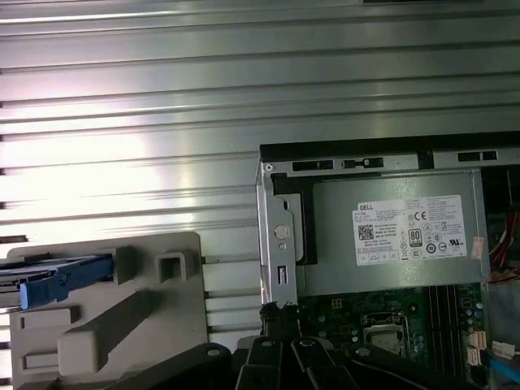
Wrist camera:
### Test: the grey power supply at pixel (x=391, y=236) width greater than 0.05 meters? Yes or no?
Yes.

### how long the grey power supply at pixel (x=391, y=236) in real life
About 0.118 meters.

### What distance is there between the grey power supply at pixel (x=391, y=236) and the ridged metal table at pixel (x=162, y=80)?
About 0.310 meters.

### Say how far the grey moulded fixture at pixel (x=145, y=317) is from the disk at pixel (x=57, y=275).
About 0.139 meters.

